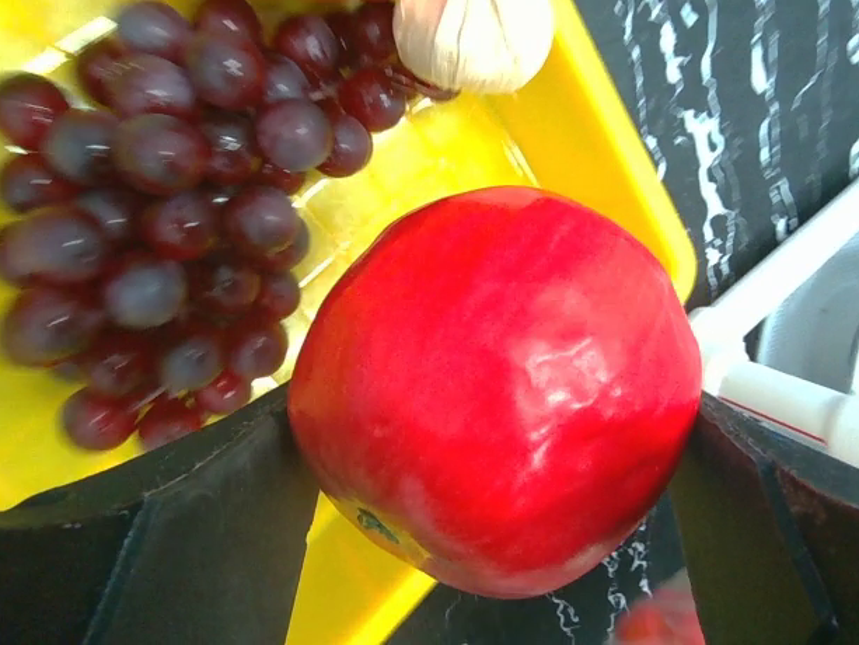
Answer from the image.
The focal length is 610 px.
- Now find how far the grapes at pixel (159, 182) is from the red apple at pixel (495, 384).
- 118 mm
